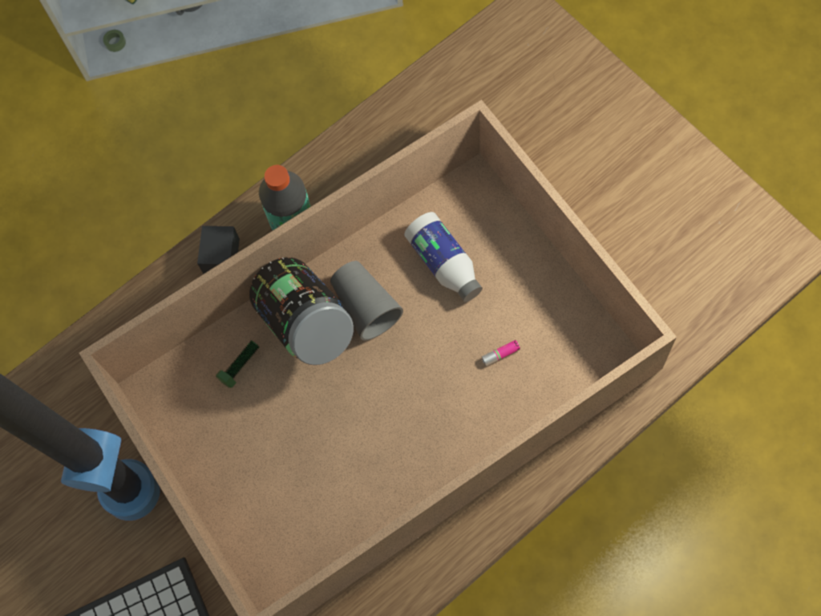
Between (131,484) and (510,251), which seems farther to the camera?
(510,251)

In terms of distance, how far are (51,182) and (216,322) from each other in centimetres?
130.0

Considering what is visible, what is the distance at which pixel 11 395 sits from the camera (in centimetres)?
112.3

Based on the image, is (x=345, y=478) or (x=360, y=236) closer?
(x=345, y=478)

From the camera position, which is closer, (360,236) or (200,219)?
(360,236)

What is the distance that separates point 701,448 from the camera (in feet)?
7.923

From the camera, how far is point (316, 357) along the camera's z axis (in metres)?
1.471

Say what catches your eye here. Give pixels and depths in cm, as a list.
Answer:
- bolt (237, 365): 154.7 cm
- bottle (282, 196): 152.1 cm

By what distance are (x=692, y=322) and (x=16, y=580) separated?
35.97 inches

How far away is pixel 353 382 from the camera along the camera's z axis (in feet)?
5.077

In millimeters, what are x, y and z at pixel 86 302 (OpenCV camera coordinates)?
(-707, -11, 2610)

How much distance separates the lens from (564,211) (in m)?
1.489

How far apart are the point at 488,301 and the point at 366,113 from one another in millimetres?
335

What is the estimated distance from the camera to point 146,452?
1.409m

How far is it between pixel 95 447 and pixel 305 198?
431 mm

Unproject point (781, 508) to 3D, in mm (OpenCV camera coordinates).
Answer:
(732, 395, 2363)

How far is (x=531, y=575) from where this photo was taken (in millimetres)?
2345

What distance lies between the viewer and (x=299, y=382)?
5.093 ft
